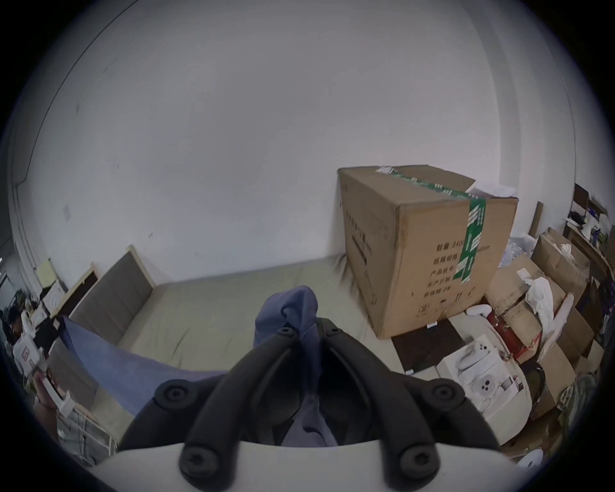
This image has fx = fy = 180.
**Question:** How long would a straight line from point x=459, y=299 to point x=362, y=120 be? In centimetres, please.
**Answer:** 91

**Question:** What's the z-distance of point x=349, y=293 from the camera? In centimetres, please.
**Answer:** 82

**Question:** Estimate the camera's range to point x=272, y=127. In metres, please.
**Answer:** 0.75

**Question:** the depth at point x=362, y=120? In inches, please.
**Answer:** 29

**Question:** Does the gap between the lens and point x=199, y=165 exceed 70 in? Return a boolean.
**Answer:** false

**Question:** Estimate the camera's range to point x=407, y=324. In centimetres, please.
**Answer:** 55

